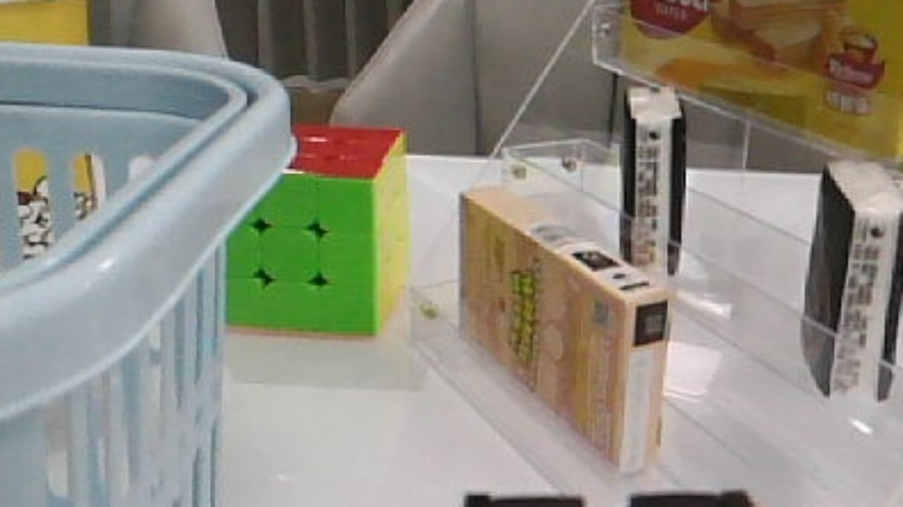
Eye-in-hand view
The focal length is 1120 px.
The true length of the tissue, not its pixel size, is 82 mm.
